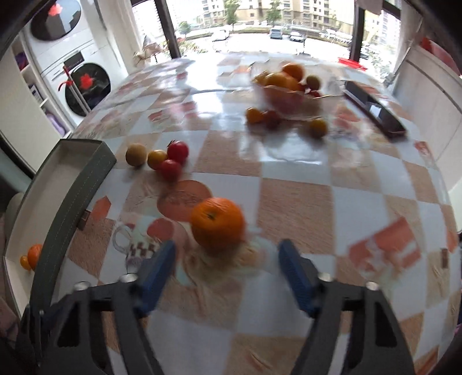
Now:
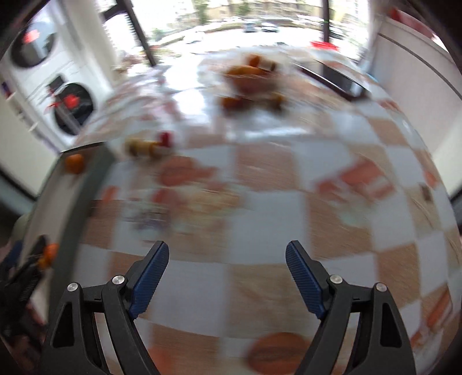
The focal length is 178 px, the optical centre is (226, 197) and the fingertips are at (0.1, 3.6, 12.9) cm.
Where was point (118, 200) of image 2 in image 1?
[111, 219]
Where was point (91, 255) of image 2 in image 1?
[77, 277]
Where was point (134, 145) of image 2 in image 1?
[139, 153]
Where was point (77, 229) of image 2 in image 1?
[65, 239]
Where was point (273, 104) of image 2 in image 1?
[308, 130]
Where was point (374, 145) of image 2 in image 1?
[409, 199]
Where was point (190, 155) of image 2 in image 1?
[203, 180]
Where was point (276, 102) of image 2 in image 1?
[312, 127]
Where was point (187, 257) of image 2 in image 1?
[189, 316]
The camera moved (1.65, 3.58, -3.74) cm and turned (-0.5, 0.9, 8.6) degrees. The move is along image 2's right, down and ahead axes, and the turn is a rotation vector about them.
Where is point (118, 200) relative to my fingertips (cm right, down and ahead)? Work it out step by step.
Match in image 1: (111, 219)
Lens distortion: too large to triangulate
Depth ≈ 19.2 cm
Right of the camera ≈ -13.4 cm
Down from the camera ≈ 0.3 cm
Offset = (right, down, depth) − fingertips = (-13.4, 0.3, 19.2) − (0.1, 3.6, 12.9) = (-13.5, -3.3, 6.3) cm
If I closed now, would that point be between the fingertips? no
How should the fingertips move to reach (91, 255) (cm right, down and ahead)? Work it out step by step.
Match in image 1: (77, 277)
Lens distortion: too large to triangulate
Depth ≈ 16.2 cm
Right of the camera ≈ -16.4 cm
Down from the camera ≈ 7.1 cm
Offset = (right, down, depth) − fingertips = (-16.4, 7.1, 16.2) − (0.1, 3.6, 12.9) = (-16.5, 3.5, 3.3) cm
If I closed now, would that point be between the fingertips? no
